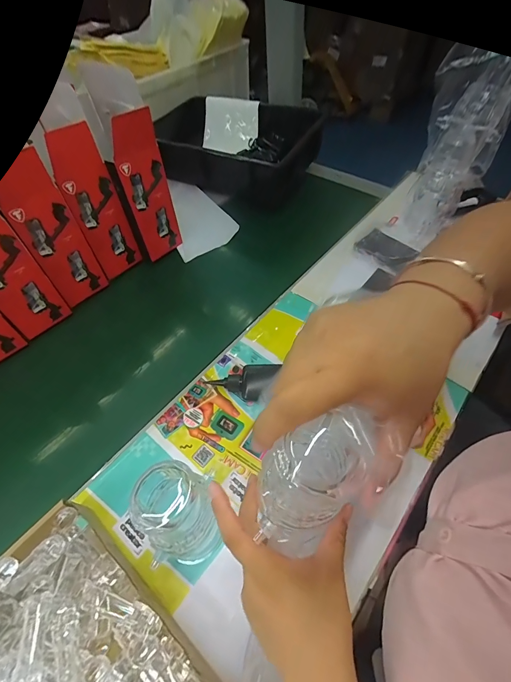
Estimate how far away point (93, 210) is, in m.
0.547
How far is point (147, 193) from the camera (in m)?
0.570
